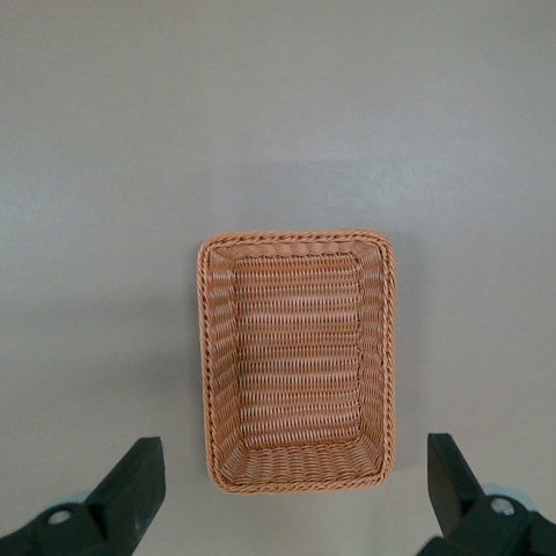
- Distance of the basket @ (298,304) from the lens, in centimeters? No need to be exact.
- Its depth is about 62cm.
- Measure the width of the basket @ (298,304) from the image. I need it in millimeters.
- Somewhere near 242mm.
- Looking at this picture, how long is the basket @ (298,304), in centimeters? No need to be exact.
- That's around 34cm.
